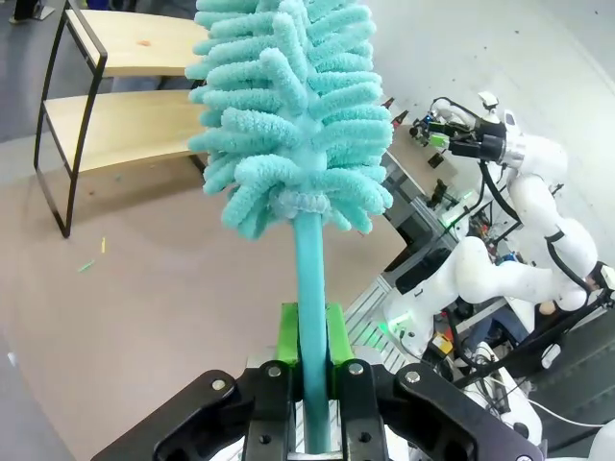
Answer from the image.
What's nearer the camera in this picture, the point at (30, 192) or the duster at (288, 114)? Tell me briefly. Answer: Should be the duster at (288, 114).
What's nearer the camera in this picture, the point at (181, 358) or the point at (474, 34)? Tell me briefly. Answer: Should be the point at (181, 358).
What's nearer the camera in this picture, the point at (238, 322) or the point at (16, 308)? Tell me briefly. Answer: Should be the point at (16, 308).
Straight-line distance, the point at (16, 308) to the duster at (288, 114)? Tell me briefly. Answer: Around 560 millimetres, point to point.
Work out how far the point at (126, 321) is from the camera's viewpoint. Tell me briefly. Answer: Depth: 521 millimetres.
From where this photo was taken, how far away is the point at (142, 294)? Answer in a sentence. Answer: I'd estimate 568 millimetres.
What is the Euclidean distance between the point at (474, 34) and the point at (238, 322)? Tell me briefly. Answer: Close to 3716 millimetres.
